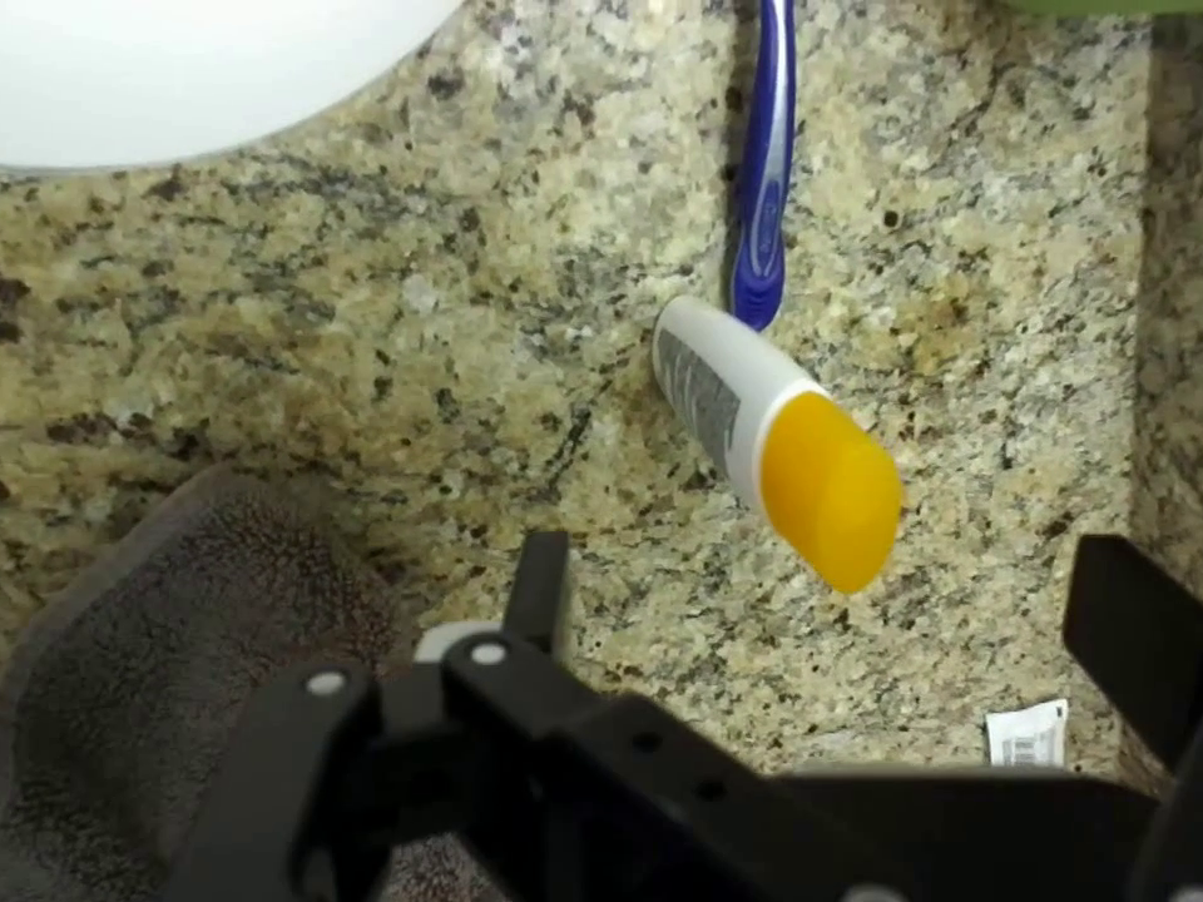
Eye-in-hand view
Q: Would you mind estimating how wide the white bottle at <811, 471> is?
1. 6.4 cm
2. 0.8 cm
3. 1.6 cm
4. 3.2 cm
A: 4. 3.2 cm
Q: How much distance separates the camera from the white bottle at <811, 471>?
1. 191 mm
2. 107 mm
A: 1. 191 mm
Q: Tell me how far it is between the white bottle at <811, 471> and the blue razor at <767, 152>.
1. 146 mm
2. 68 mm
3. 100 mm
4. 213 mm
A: 3. 100 mm
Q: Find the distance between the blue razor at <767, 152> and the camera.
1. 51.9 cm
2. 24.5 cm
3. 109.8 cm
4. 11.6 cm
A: 2. 24.5 cm
